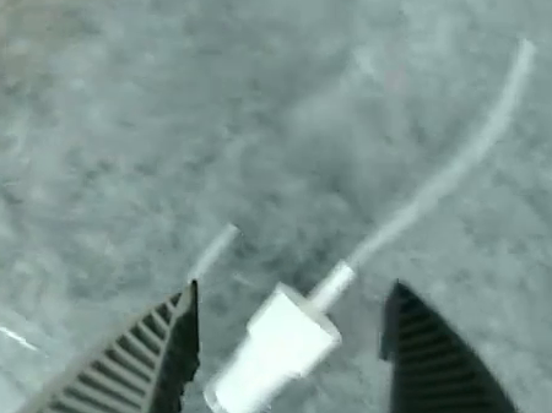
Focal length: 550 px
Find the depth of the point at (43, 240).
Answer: 19.3 centimeters
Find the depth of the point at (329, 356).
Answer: 18.4 centimeters
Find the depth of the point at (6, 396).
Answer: 19.2 centimeters
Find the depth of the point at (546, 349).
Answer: 18.0 centimeters
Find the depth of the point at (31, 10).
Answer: 19.9 centimeters
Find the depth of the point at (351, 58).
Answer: 18.9 centimeters
